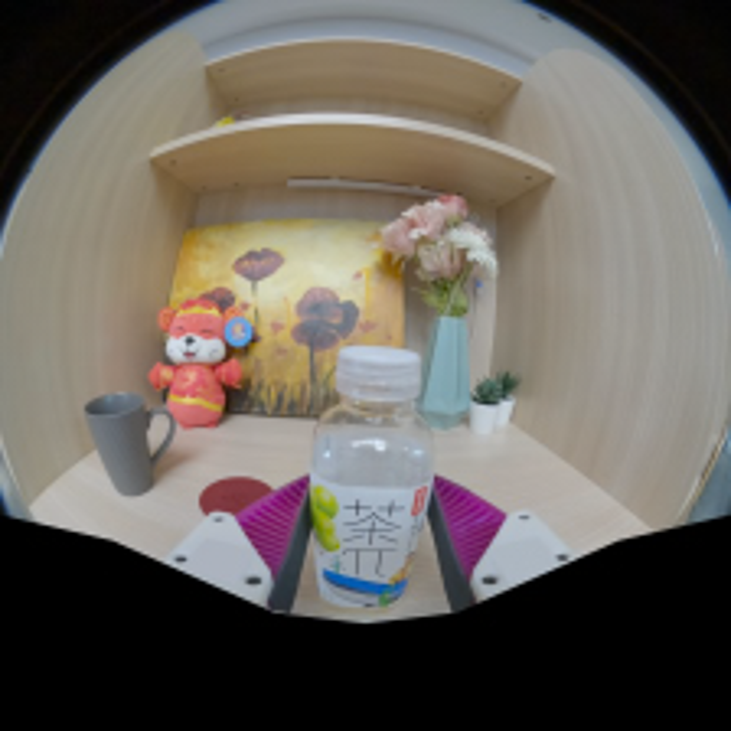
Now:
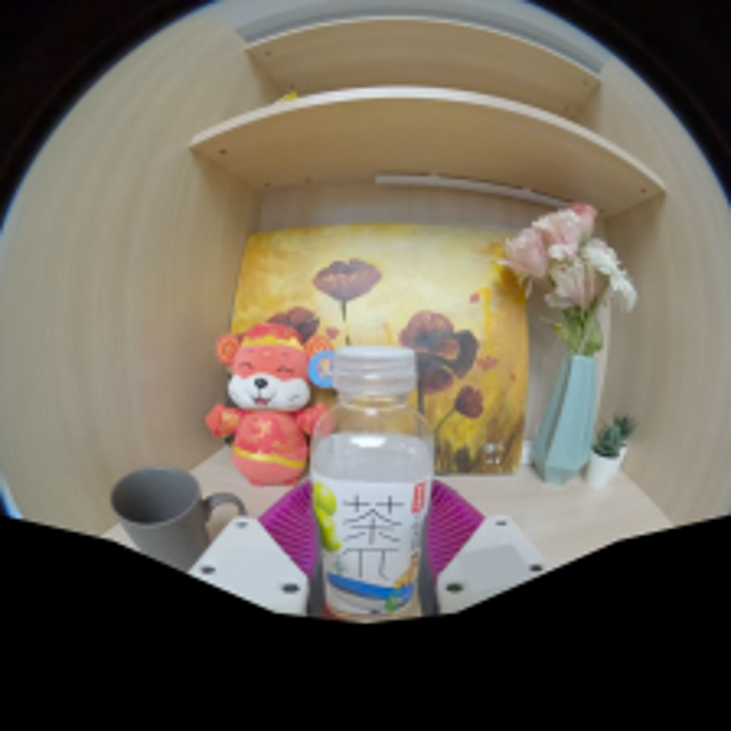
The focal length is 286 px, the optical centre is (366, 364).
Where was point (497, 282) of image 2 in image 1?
[378, 262]
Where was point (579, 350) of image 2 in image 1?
[445, 312]
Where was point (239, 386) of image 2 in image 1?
[173, 344]
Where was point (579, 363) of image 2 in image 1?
[445, 323]
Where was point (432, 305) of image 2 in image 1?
[322, 282]
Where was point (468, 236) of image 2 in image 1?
[357, 227]
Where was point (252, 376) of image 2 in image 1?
[183, 336]
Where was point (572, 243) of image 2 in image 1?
[431, 226]
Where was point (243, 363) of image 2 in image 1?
[177, 327]
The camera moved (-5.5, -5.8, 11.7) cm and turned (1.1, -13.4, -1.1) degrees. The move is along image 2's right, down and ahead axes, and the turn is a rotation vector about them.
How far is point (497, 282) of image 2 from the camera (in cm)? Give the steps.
Same point in image 1: (378, 262)
Lens distortion: too large to triangulate
Estimated depth ≈ 40.4 cm
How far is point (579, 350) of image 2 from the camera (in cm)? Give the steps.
Same point in image 1: (445, 312)
Lens distortion: too large to triangulate
Estimated depth ≈ 32.2 cm
